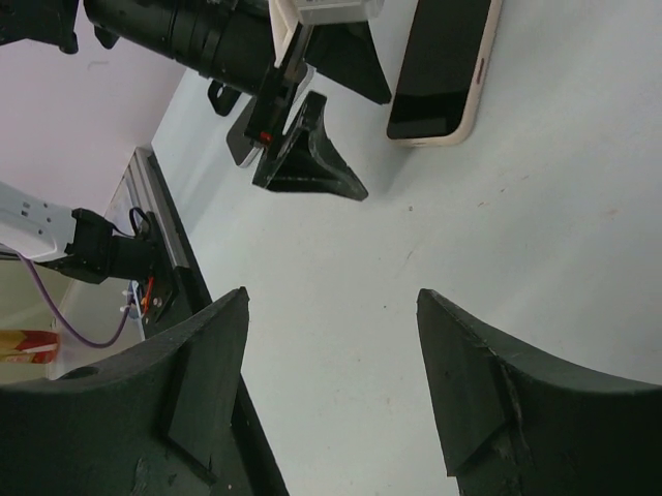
Does the end effector need a leftward or rightward shift to align with the phone located at x=451, y=36? Tell me briefly.
Should be right.

What depth does the camera see the phone located at x=451, y=36 at? Use inches. Tell me briefly.
The camera is 12.2 inches from the phone located at x=451, y=36.

